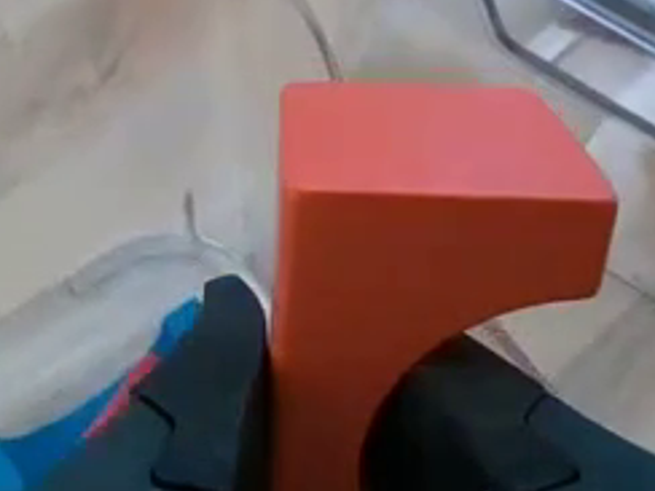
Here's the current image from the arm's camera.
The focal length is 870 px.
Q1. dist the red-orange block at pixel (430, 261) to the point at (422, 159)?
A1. 1.1cm.

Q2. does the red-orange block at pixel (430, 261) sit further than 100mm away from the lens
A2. No.

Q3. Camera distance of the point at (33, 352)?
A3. 22.1cm.

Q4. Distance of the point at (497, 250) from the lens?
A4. 8.2cm.

